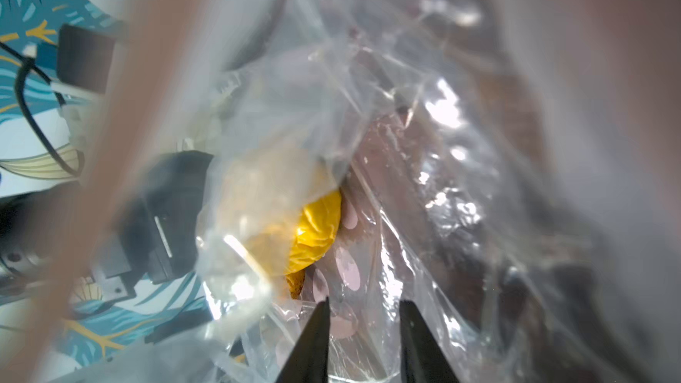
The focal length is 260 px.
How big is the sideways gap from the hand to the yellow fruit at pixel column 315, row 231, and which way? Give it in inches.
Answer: left 1.0 inches
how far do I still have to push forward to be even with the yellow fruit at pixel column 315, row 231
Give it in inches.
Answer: 1.7 inches
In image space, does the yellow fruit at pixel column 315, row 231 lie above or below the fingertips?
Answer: above
